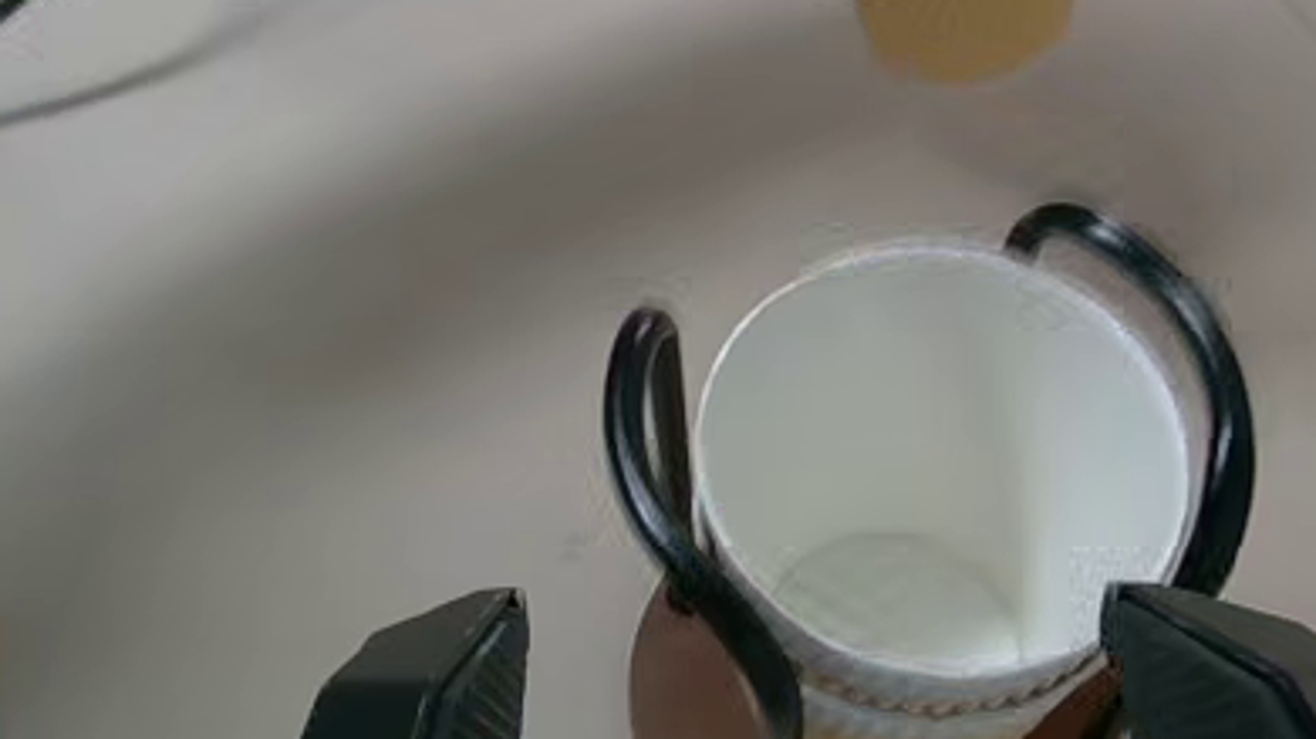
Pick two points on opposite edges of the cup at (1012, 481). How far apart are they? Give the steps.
Actual size ≈ 8.8 cm
Edge pixels: (678, 600), (1247, 398)
Size in pixels = √((1247 - 678)² + (600 - 398)²) = 604 px
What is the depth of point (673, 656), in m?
0.296
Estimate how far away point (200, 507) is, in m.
0.324
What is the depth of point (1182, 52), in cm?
38.2
